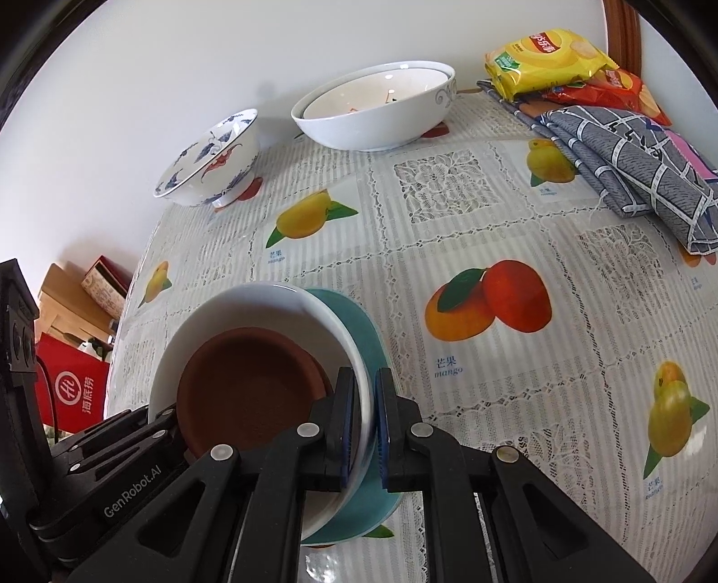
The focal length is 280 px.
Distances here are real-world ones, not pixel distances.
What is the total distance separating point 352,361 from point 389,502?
0.216 ft

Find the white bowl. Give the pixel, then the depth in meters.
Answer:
[259,300], 0.134 meters

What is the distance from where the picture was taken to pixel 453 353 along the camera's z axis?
6.12 inches

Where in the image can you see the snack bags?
(548, 57)

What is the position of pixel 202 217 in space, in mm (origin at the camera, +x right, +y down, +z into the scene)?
(-230, -111, 355)

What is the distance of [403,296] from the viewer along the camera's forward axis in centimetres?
18.5

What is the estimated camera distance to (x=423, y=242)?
0.202m

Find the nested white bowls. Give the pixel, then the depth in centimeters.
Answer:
(377, 111), 21.0 centimeters

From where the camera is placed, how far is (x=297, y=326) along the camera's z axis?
0.432ft

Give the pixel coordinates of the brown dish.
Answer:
[250, 386]

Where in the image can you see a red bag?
(74, 390)

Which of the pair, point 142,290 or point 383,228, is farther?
point 142,290

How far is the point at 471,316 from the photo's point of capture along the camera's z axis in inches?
6.41

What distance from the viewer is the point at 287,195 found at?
296mm

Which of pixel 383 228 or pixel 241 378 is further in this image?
pixel 383 228

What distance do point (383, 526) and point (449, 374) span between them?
99mm

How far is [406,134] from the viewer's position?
246 mm

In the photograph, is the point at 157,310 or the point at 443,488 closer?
the point at 443,488

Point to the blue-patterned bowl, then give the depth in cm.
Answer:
(210, 165), 25.8 cm

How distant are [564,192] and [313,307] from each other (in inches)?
9.04

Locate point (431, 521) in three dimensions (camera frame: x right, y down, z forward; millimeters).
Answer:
(16, 50, 44)

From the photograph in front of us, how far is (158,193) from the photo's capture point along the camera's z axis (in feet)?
0.943

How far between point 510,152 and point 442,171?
2.95 inches
